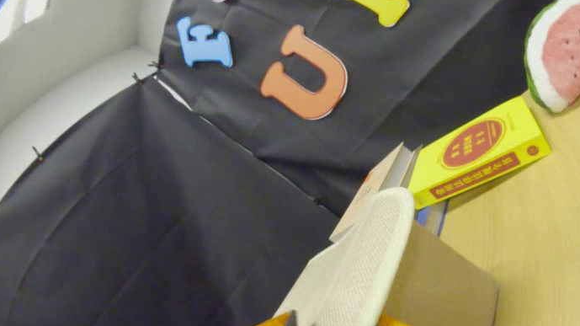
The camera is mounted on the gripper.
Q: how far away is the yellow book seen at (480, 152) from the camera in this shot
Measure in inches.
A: 14.5 inches
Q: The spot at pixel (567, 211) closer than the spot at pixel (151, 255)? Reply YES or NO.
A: YES
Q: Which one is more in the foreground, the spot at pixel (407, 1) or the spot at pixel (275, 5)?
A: the spot at pixel (407, 1)
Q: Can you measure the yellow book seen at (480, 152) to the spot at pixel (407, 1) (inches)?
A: 20.6 inches
